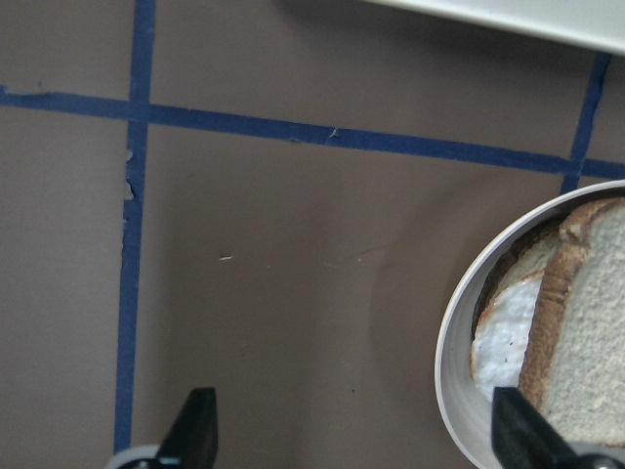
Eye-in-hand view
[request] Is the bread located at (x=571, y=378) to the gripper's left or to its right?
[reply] From what I can see, right.
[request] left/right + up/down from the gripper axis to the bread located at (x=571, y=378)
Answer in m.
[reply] It's 0.122 metres right and 0.026 metres down.
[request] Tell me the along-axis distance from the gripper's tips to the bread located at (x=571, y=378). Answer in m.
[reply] Roughly 0.076 metres ahead of the tips.
